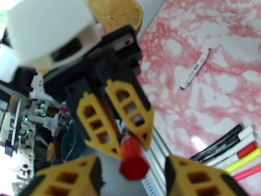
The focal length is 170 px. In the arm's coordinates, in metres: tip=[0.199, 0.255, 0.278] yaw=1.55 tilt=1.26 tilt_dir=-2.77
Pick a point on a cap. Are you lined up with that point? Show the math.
Cap: pixel (132, 162)
Spot straight below the gripper: (137, 165)
Offset right in the image ≈ 0.007 m, after correcting for the viewing angle (in raw pixels, the point is left of the landing spot)
Offset up in the image ≈ 0.000 m
Image right, in the arm's axes = (cos(yaw), sin(yaw)) = (cos(1.55), sin(1.55)) = (0.021, 1.000)
Image up, in the arm's axes = (-sin(yaw), cos(yaw)) = (-1.000, 0.021)
Move = offset right · image right + offset up · image up = 0.007 · (0.021, 1.000) + 0.000 · (-1.000, 0.021) = (0.000, 0.007) m
Target = tip + move = (0.199, 0.255) + (0.000, 0.007) = (0.199, 0.262) m
Distance to move = √(0.000² + 0.007²) = 0.007 m
Lined up (within 0.02 m)? 0.007 < 0.02, so yes
